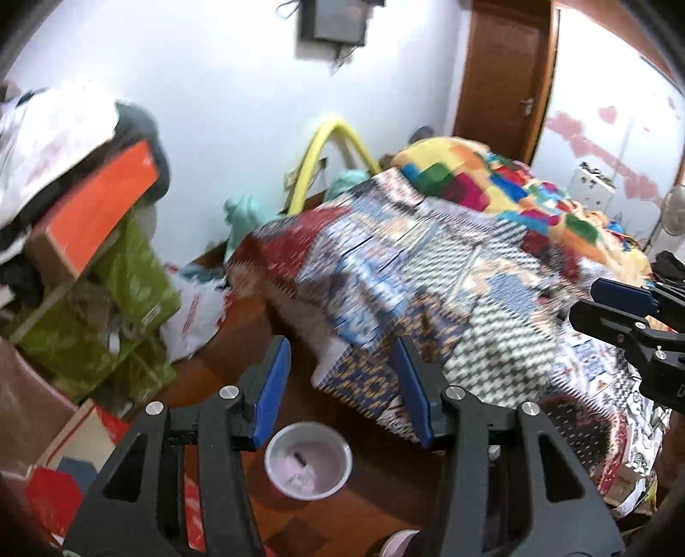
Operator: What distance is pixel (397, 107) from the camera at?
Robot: 1634 mm.
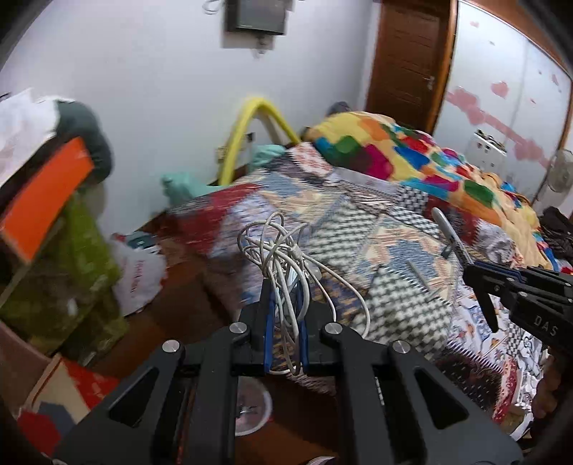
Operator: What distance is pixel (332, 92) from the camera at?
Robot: 1851 mm.
